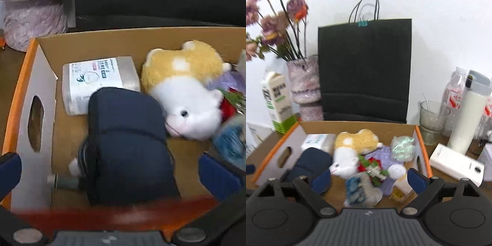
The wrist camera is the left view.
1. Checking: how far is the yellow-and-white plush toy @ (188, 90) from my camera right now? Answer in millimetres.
279 mm
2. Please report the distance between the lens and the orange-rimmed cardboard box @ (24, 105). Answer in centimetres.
24.0 cm
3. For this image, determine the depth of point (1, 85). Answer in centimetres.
35.4 cm
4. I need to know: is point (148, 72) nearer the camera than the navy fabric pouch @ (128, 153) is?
no
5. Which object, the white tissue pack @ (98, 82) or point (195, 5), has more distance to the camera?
point (195, 5)
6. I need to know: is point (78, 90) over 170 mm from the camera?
yes
